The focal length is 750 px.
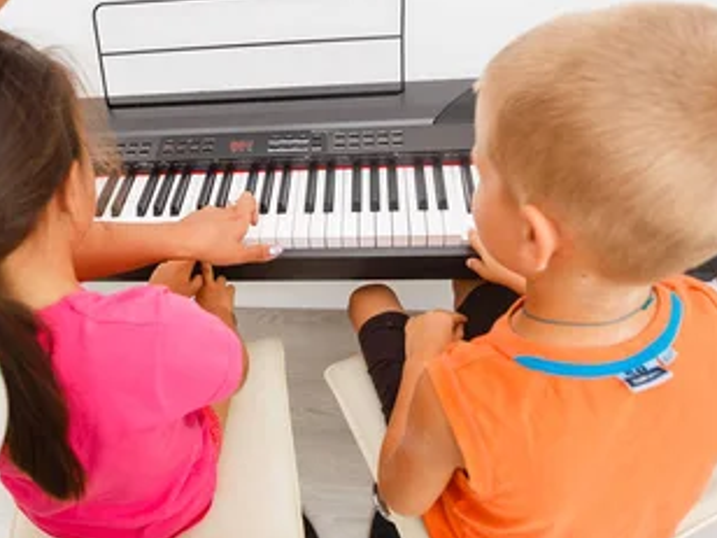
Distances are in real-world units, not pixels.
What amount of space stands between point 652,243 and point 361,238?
49 cm

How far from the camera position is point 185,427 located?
38.8 inches

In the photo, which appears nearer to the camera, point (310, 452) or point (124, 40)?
point (124, 40)

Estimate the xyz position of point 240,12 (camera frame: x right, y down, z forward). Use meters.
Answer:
(-0.21, -0.46, 1.30)

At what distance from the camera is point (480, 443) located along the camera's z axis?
2.72 ft

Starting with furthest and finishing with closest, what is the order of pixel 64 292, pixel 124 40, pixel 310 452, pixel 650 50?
pixel 310 452 > pixel 124 40 > pixel 64 292 > pixel 650 50

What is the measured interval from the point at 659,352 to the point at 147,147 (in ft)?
2.76

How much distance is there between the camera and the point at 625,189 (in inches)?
27.3

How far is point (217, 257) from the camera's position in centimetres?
113

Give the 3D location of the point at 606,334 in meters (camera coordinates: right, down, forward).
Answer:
(0.26, 0.07, 0.84)

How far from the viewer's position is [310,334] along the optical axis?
2026 millimetres

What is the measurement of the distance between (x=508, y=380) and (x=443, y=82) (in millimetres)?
664

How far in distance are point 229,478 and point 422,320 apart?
1.19 feet

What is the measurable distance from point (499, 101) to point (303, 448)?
1.22 metres

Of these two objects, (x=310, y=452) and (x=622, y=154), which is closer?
(x=622, y=154)

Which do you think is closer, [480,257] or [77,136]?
[77,136]

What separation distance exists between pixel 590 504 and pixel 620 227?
336 mm

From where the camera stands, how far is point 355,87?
51.7 inches

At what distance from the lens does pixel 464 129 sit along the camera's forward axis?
1.24 meters

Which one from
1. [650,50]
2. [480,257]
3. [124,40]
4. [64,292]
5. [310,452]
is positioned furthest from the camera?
[310,452]

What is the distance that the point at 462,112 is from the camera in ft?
4.13

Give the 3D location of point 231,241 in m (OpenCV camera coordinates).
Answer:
(-0.20, -0.04, 1.13)

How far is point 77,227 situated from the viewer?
87cm
